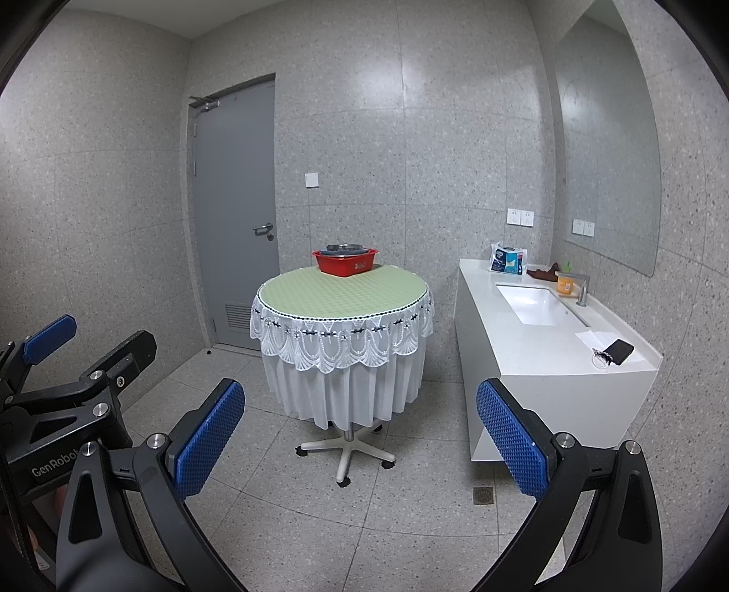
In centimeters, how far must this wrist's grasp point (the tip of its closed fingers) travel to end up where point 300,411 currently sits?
77.5

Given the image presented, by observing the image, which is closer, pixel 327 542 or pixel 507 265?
pixel 327 542

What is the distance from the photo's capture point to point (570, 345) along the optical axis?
0.63 metres

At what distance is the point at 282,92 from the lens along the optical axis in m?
1.42

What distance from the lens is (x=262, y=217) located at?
5.852 ft

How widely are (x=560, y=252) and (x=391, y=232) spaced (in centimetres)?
100.8

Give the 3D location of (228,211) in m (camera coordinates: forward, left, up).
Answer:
(1.841, 0.939, 0.697)

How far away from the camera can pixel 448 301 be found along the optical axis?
1.64 m

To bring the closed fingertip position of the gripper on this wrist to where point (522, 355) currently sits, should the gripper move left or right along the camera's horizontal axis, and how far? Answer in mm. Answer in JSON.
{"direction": "right", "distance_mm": 433}

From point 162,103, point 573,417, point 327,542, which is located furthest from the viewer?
point 162,103

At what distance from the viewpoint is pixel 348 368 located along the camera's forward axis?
29.42 inches

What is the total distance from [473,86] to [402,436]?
202.4 centimetres

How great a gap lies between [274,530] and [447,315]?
1.50 m

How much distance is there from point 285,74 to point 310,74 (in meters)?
0.19

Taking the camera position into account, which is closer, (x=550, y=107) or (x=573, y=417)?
(x=573, y=417)

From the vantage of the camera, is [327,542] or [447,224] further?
[447,224]

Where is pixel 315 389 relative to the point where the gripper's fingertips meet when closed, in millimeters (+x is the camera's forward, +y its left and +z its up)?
(646, 115, -199)

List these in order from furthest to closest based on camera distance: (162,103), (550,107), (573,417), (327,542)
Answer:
(162,103), (550,107), (327,542), (573,417)

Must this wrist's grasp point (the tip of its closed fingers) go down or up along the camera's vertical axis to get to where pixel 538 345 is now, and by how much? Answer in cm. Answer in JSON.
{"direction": "down", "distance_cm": 7.3}

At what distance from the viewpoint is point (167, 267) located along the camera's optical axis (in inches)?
71.89

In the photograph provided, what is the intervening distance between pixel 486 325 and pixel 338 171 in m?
1.23

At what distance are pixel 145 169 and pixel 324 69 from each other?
56.60 inches

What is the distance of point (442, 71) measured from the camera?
3.798 feet

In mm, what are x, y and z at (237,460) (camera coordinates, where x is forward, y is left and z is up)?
(1195, 603, -786)

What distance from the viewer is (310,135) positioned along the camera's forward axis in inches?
58.29

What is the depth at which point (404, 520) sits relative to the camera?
892mm

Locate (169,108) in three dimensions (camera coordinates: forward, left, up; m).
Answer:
(1.461, 1.501, 1.596)
